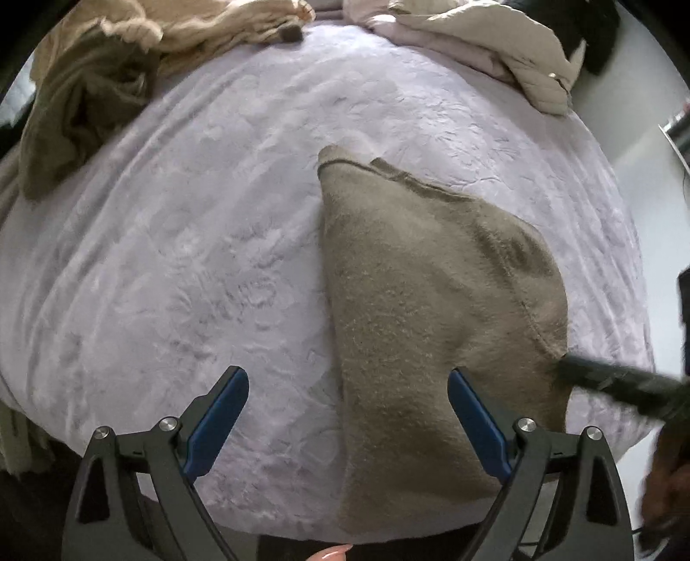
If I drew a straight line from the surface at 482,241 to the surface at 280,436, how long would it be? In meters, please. About 0.241 m.
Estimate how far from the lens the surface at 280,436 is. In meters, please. About 0.173 m.
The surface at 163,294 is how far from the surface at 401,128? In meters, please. About 0.328 m.
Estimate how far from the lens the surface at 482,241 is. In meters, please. About 0.224 m.
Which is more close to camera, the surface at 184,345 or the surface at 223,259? The surface at 184,345.
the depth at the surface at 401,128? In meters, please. About 0.288 m.
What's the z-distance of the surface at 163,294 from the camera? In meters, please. About 0.190 m.
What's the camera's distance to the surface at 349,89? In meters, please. About 0.298 m.
